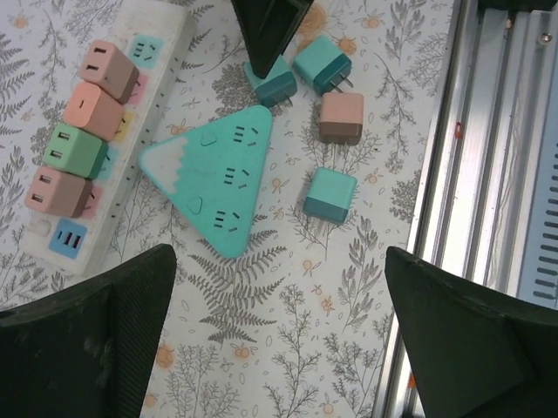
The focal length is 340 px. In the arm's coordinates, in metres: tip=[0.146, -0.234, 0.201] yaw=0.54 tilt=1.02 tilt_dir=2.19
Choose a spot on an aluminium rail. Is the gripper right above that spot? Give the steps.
Aluminium rail: pixel (471, 174)
Going straight down, the gripper lands at: (307, 256)
Error right in the image ≈ 0.161 m
Error up in the image ≈ 0.078 m
Image right, in the arm's axes = (cos(yaw), sin(yaw)) = (cos(0.54), sin(0.54)) = (0.858, 0.514)
Image up, in the arm's axes = (-sin(yaw), cos(yaw)) = (-0.514, 0.858)
Move = error right × image right + error up × image up = 0.161 × (0.858, 0.514) + 0.078 × (-0.514, 0.858) = (0.098, 0.150) m
Goal = tip + move = (0.146, -0.234) + (0.098, 0.150) = (0.244, -0.084) m
Length of the move = √(0.098² + 0.150²) = 0.179 m
Lined up (within 0.02 m)? 0.179 ≥ 0.02, so no
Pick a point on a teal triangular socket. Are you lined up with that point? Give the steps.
Teal triangular socket: pixel (222, 174)
Going straight down, the gripper lands at: (307, 256)
Error right in the image ≈ -0.076 m
Error up in the image ≈ 0.077 m
Image right, in the arm's axes = (cos(yaw), sin(yaw)) = (cos(0.54), sin(0.54)) = (0.858, 0.514)
Image up, in the arm's axes = (-sin(yaw), cos(yaw)) = (-0.514, 0.858)
Move = error right × image right + error up × image up = -0.076 × (0.858, 0.514) + 0.077 × (-0.514, 0.858) = (-0.105, 0.027) m
Goal = tip + move = (0.146, -0.234) + (-0.105, 0.027) = (0.041, -0.207) m
Length of the move = √((-0.105)² + 0.027²) = 0.108 m
Lined up (within 0.02 m)? 0.108 ≥ 0.02, so no
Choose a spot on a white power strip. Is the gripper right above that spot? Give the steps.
White power strip: pixel (132, 131)
Going straight down, the gripper lands at: (307, 256)
Error right in the image ≈ -0.174 m
Error up in the image ≈ 0.128 m
Image right, in the arm's axes = (cos(yaw), sin(yaw)) = (cos(0.54), sin(0.54)) = (0.858, 0.514)
Image up, in the arm's axes = (-sin(yaw), cos(yaw)) = (-0.514, 0.858)
Move = error right × image right + error up × image up = -0.174 × (0.858, 0.514) + 0.128 × (-0.514, 0.858) = (-0.215, 0.020) m
Goal = tip + move = (0.146, -0.234) + (-0.215, 0.020) = (-0.069, -0.214) m
Length of the move = √((-0.215)² + 0.020²) = 0.216 m
Lined up (within 0.02 m)? 0.216 ≥ 0.02, so no
